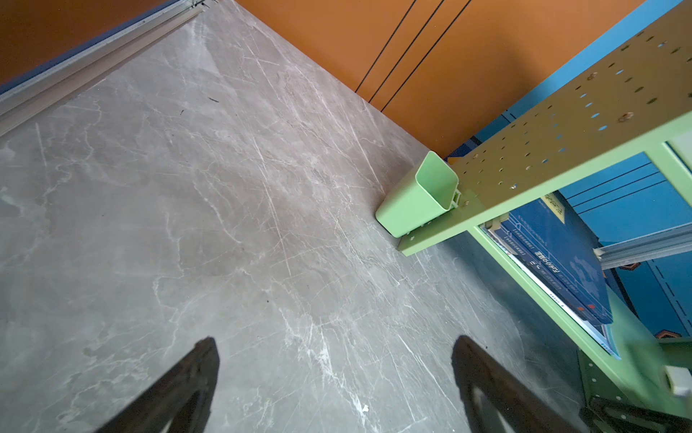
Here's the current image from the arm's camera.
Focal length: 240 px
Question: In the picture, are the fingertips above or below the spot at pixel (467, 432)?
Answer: above

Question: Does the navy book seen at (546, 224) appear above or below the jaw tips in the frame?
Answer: above

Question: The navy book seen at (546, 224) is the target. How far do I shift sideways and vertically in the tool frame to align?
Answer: right by 28.9 cm / down by 7.4 cm

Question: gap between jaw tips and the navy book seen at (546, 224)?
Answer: approx. 37.3 cm

